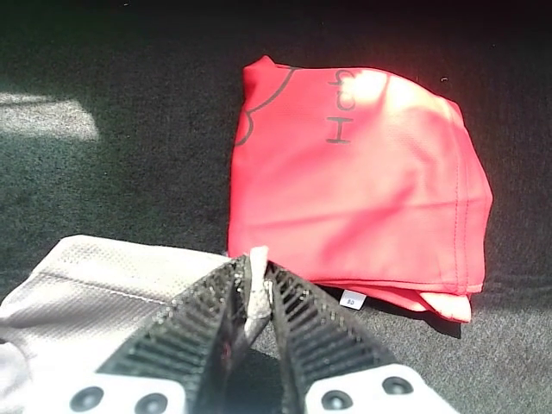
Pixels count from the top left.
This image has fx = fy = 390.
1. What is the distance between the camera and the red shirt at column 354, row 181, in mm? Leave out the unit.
238
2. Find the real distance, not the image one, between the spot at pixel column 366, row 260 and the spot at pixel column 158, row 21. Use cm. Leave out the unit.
21.8
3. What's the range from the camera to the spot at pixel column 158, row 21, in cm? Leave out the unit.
27.9
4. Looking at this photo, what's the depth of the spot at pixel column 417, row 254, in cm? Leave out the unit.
23.4
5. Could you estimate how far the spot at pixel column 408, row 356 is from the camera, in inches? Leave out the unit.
10.3
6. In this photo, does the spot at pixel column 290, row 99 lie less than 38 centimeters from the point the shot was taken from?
yep
